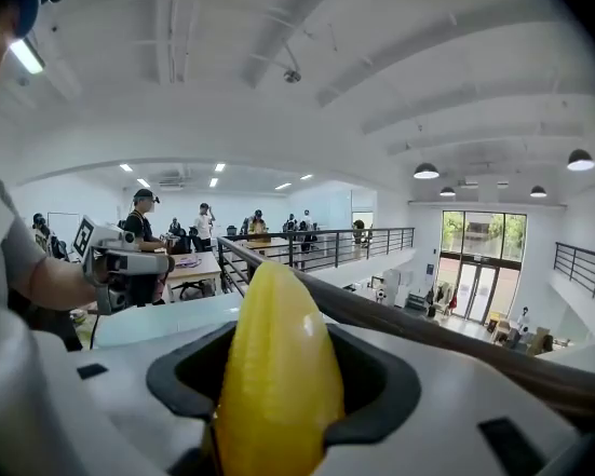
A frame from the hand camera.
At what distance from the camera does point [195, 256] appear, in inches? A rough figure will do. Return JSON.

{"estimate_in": 75}

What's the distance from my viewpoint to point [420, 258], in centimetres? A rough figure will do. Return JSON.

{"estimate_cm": 625}

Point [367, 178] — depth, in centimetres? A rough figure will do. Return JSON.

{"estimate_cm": 401}

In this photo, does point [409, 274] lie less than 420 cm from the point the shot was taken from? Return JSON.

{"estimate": false}

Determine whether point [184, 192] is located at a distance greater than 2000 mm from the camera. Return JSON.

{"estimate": true}

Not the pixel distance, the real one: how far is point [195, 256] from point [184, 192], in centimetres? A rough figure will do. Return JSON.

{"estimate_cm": 531}

